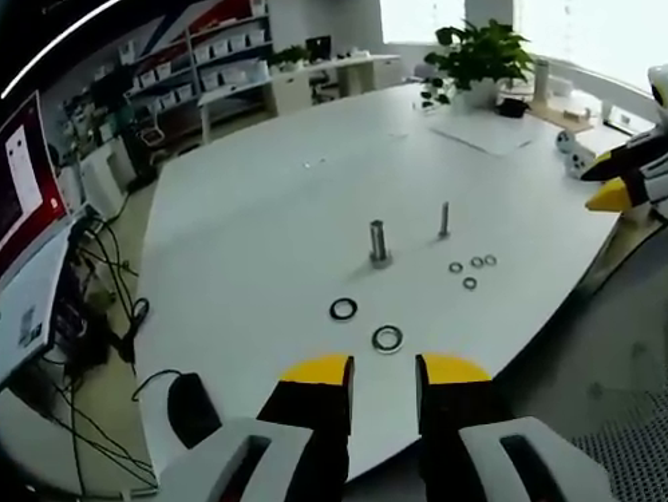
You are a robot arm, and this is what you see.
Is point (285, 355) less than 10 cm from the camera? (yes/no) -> No
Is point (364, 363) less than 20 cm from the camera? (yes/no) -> No
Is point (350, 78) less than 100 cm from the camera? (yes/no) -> No
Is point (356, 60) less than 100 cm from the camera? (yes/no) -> No
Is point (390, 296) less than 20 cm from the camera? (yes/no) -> No
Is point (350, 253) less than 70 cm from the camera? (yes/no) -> Yes
